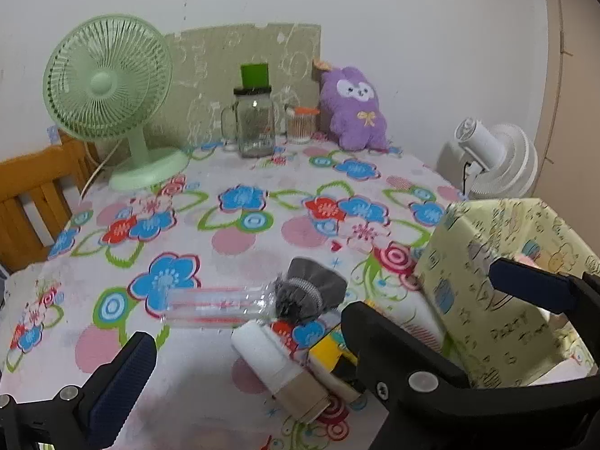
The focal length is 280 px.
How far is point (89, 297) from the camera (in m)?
0.268
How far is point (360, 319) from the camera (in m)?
0.082
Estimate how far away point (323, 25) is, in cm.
46.6
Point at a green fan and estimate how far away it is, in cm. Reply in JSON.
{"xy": [107, 77], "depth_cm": 28.5}
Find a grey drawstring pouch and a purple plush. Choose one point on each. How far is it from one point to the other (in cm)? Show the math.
Grey drawstring pouch: at (310, 289), depth ≈ 21.9 cm
Purple plush: at (357, 124), depth ≈ 50.8 cm
Offset in the image plane ≈ 33.3 cm
Depth offset = 50.8 − 21.9 = 28.9 cm
Total distance = √(offset in the image plane² + depth offset²) = √(33.3² + 28.9²) = 44.1 cm
